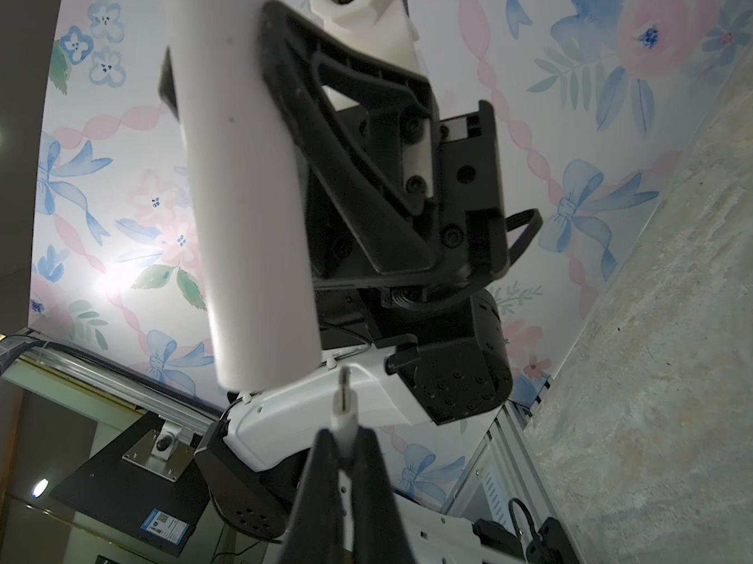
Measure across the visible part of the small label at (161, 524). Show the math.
True size ~ 6.6 cm
Opposite edges: (147, 518), (184, 535)
Size in pixels = sqrt((184 - 147)**2 + (535 - 518)**2) = 41 px
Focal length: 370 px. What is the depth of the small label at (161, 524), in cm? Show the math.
Distance = focal length * true size / size in pixels = 370 * 6.6 / 41 = 59.6 cm
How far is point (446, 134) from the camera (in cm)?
14.6
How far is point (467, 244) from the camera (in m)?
0.13
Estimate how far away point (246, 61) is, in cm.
7.3
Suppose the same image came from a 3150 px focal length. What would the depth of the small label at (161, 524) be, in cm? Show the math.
Distance = focal length * true size / size in pixels = 3150 * 6.6 / 41 = 507.1 cm
